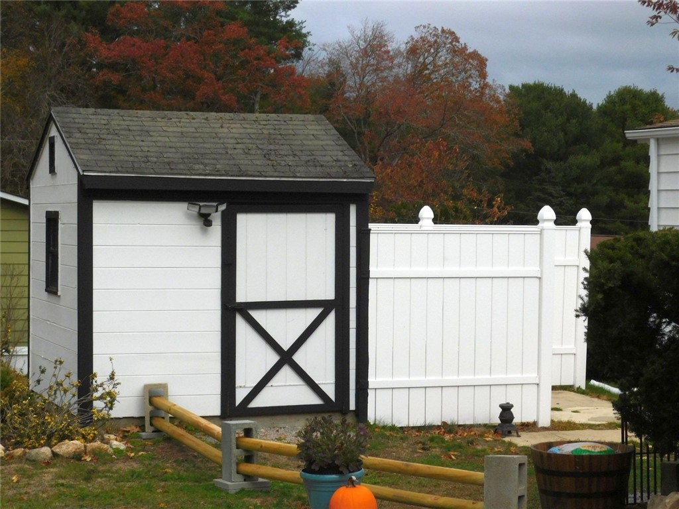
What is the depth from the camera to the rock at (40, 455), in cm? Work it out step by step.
Opposite edges: (25, 458), (52, 452)
Actual span across the view ~ 20.4 cm
Span in the image = sqrt((52 - 25)**2 + (458 - 452)**2) = 28 px
Focal length ~ 1570 px
Depth = focal length * actual span / span in the image = 1570 * 20.4 / 28 = 1143.9 cm
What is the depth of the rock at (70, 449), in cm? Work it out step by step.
Opposite edges: (51, 449), (85, 448)
Actual span across the view ~ 25.6 cm
Span in the image = sqrt((85 - 51)**2 + (449 - 448)**2) = 34 px
Depth = focal length * actual span / span in the image = 1570 * 25.6 / 34 = 1182.1 cm
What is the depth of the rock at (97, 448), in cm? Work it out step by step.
Opposite edges: (85, 451), (112, 450)
Actual span across the view ~ 20.6 cm
Span in the image = sqrt((112 - 85)**2 + (451 - 450)**2) = 27 px
Depth = focal length * actual span / span in the image = 1570 * 20.6 / 27 = 1197.9 cm
